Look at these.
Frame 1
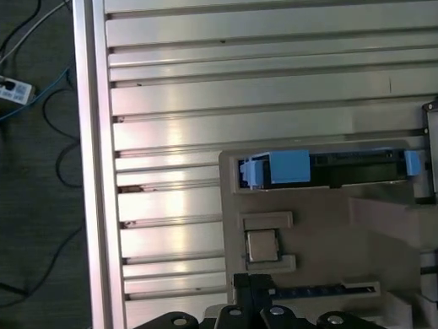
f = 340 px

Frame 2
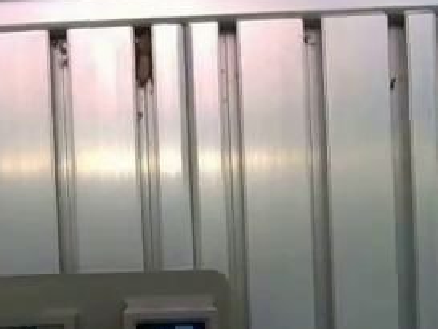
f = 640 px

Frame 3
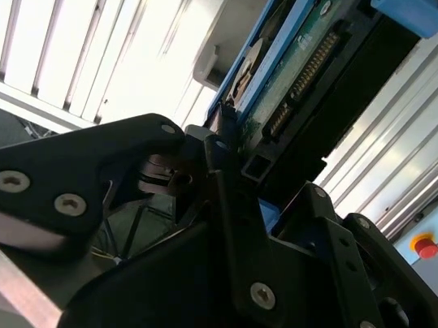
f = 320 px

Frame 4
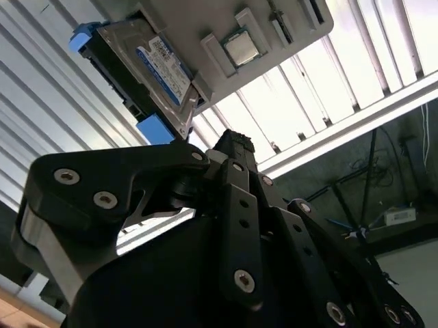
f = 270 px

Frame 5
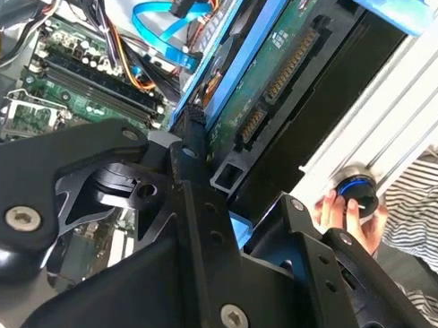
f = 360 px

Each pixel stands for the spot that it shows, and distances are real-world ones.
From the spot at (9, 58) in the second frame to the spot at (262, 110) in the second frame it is 4.8 in.
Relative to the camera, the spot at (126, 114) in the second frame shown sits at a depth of 12.0 in.
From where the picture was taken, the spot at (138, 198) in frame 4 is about 3.7 in away.
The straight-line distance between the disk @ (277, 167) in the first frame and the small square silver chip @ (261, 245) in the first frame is 6.5 in.
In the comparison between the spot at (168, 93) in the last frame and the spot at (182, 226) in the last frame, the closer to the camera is the spot at (182, 226) in the last frame.
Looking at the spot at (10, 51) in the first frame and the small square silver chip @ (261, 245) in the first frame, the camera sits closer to the small square silver chip @ (261, 245) in the first frame.
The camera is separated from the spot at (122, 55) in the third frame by 15.0 in.
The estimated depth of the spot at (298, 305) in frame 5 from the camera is 3.2 in.
